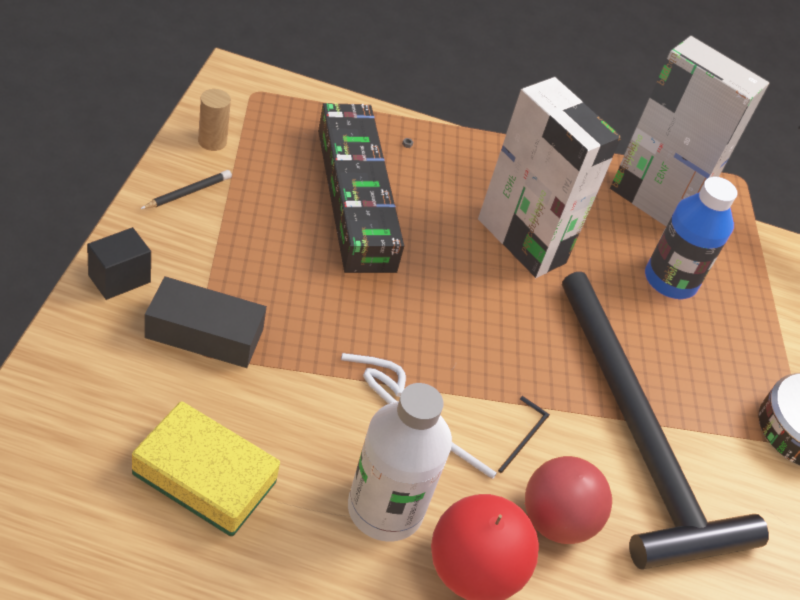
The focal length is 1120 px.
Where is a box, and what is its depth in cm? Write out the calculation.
Pixel: (359, 189)
Endpoints: (330, 193), (389, 182)
Apparent span = sqrt((389 - 330)^2 + (193 - 182)^2) = 60 px
Actual span: about 5.6 cm
Depth = focal length * actual span / apparent span = 1120 * 5.6 / 60 = 104.5 cm
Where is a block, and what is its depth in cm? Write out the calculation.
Pixel: (204, 322)
Endpoints: (149, 305), (259, 338)
Apparent span = sqrt((259 - 149)^2 + (338 - 305)^2) = 115 px
Actual span: about 9.3 cm
Depth = focal length * actual span / apparent span = 1120 * 9.3 / 115 = 90.6 cm
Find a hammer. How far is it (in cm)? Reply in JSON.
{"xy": [657, 454], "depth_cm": 91.4}
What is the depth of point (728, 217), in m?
1.01
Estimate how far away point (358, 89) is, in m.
2.29
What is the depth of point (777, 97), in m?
2.55
